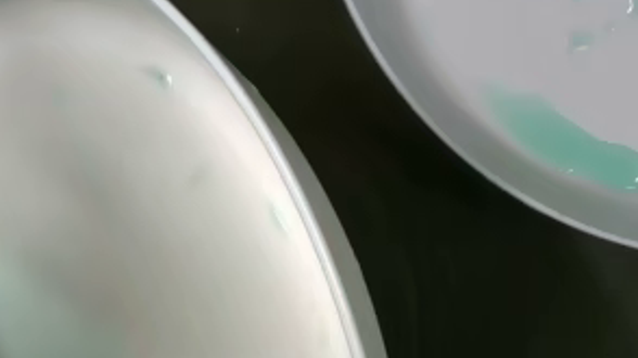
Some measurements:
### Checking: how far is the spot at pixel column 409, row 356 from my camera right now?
The camera is separated from the spot at pixel column 409, row 356 by 16.9 cm.

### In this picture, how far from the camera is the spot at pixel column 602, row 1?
From the lens, the spot at pixel column 602, row 1 is about 15.9 cm away.

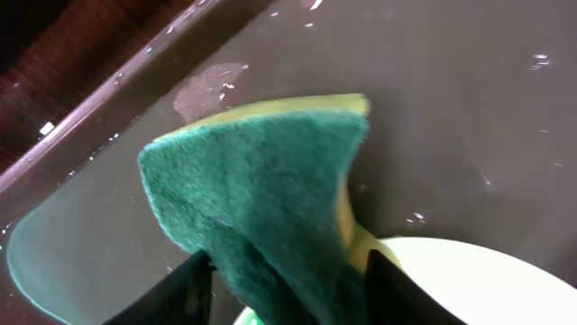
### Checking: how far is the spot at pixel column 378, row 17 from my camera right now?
The camera is separated from the spot at pixel column 378, row 17 by 10.9 cm.

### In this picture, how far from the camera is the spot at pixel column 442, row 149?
From the lens, the spot at pixel column 442, row 149 is about 13.3 cm away.

